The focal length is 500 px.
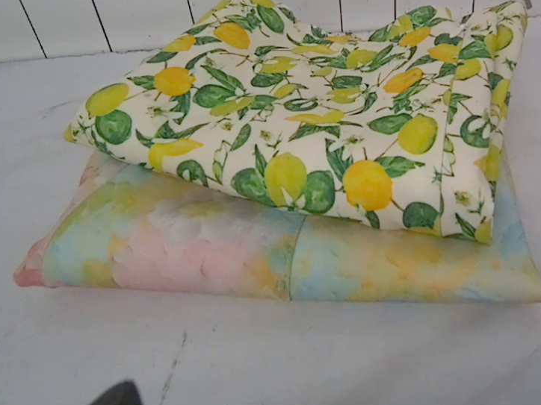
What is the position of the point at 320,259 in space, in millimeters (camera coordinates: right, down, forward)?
(24, 23, 233)

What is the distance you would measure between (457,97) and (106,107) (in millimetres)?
189

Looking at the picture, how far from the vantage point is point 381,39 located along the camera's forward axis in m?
0.348

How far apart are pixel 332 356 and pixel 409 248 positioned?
0.180ft

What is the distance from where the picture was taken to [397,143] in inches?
8.98

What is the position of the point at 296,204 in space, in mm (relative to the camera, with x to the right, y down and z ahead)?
(14, 0, 245)

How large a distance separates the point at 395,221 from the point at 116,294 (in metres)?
0.141

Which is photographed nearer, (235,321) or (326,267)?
(326,267)

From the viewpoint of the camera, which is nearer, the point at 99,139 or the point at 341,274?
the point at 341,274

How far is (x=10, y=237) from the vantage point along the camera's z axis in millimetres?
325

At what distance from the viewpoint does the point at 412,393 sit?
0.213 meters

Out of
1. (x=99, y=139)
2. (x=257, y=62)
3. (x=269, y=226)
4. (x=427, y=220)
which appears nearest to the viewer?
(x=427, y=220)

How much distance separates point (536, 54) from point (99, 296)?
345mm

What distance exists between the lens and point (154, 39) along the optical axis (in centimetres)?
48.9

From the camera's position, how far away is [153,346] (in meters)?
0.255

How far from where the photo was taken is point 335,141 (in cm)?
24.0

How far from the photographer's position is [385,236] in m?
0.235

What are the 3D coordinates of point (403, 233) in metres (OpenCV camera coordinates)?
(0.064, 0.014, 0.236)

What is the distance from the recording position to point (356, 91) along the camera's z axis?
29.0 centimetres

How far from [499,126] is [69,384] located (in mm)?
221

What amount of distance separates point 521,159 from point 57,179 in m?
0.292

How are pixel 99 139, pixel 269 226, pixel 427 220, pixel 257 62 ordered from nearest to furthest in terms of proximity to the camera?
pixel 427 220
pixel 269 226
pixel 99 139
pixel 257 62
